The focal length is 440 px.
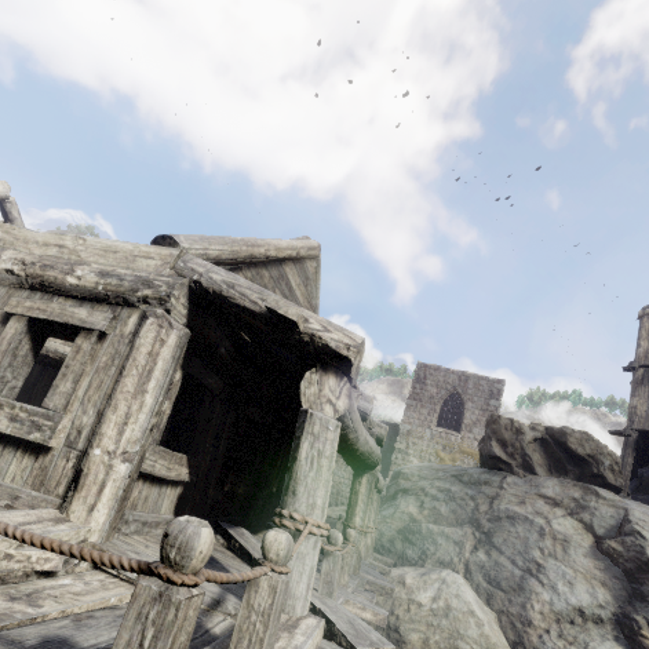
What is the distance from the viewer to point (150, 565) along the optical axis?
165cm

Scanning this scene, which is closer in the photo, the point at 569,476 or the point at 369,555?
the point at 369,555

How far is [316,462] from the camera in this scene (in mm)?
3996

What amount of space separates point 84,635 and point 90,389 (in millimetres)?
2537

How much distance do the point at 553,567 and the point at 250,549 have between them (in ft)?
29.4

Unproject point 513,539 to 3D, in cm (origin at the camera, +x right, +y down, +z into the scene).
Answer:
(531, 604, 1192)

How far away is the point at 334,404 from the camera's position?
4.40m

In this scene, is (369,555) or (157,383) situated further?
(369,555)

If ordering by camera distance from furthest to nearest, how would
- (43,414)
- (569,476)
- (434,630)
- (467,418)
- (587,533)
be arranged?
1. (467,418)
2. (569,476)
3. (587,533)
4. (434,630)
5. (43,414)

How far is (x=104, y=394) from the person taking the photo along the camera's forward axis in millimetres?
4599

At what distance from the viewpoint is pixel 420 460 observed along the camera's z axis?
92.7 ft

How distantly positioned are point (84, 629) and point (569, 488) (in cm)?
1316

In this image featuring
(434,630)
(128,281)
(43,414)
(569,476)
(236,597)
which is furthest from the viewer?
(569,476)

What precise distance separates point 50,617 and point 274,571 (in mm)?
1496

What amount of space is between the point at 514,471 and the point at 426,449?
1496cm

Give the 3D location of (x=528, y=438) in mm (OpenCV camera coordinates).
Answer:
(6836, 3853, 14282)

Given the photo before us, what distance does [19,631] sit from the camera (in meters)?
2.52

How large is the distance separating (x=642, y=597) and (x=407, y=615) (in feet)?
17.2

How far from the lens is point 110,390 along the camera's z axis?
15.1 ft

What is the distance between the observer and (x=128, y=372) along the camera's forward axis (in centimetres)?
453

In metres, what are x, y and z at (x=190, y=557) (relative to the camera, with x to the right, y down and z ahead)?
(-0.49, 0.87, 1.64)

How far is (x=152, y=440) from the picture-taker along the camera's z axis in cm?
506

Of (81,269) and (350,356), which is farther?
(81,269)
